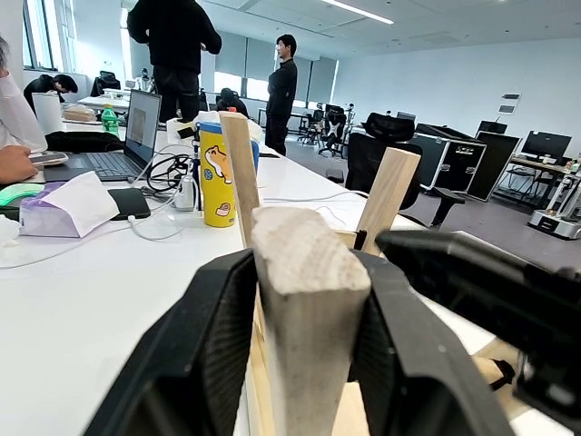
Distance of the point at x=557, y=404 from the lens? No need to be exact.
About 0.10 m.
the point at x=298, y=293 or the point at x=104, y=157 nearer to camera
The point at x=298, y=293.
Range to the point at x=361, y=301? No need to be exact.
About 0.07 m.
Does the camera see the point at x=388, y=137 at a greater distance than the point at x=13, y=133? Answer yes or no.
Yes.
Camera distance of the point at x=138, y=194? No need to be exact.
About 0.68 m.
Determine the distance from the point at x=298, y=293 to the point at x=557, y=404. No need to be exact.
About 0.11 m.
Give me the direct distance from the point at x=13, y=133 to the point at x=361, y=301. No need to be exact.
About 1.28 m.
